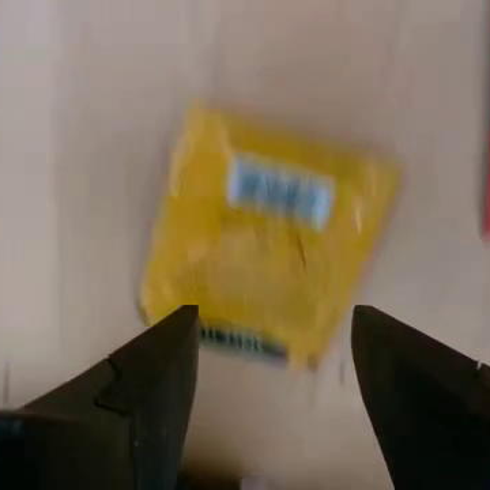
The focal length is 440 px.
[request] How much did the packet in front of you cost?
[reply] I can't tell its price from this photo.
[request] Quick one: is the yellow sachet @ (x=262, y=252) under 20 centimeters wide? (Y/N)
[reply] Y
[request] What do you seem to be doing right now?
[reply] I seem to be reaching down to pick up a yellow packet with my gripper.
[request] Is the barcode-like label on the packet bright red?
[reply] No, it's pale blue with dark marks.
